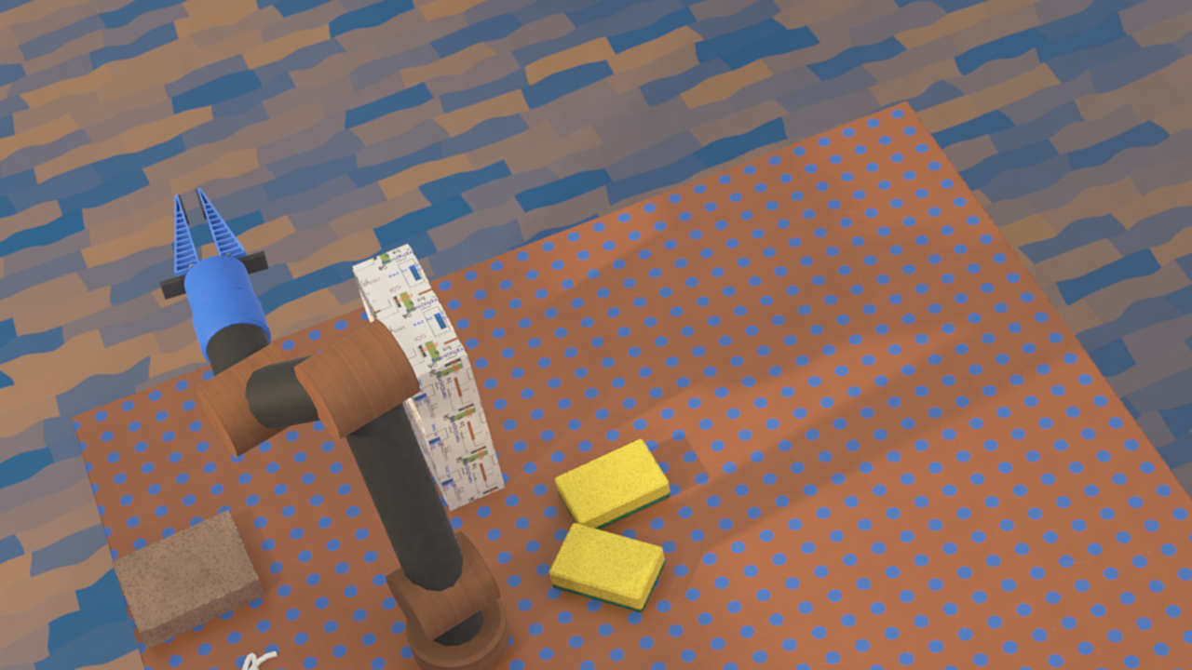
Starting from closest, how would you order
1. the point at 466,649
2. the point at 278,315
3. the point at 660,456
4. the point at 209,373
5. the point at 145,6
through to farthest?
the point at 466,649 < the point at 660,456 < the point at 209,373 < the point at 278,315 < the point at 145,6

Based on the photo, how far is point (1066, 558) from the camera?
205.4 cm

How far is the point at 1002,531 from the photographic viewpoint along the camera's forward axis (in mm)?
2082

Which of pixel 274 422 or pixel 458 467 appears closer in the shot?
pixel 274 422

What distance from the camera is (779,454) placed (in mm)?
2172

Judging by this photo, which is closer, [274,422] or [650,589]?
[274,422]

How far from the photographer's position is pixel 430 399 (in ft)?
6.726

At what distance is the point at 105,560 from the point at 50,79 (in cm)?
104.2

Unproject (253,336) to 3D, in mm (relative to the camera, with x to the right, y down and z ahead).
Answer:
(-304, 1, 1953)

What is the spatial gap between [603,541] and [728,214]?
45.2cm

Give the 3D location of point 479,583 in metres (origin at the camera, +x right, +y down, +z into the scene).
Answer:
(-0.106, 0.225, 1.988)

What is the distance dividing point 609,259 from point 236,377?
57.5 centimetres

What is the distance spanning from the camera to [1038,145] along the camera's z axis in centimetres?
340.0

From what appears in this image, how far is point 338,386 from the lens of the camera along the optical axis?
5.882ft

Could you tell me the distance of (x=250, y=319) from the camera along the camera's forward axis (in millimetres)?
1965

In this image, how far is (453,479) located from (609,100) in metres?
1.539

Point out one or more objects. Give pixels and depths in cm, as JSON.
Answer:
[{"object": "box", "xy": [187, 579], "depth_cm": 213.6}]

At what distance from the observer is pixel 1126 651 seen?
198.4 centimetres
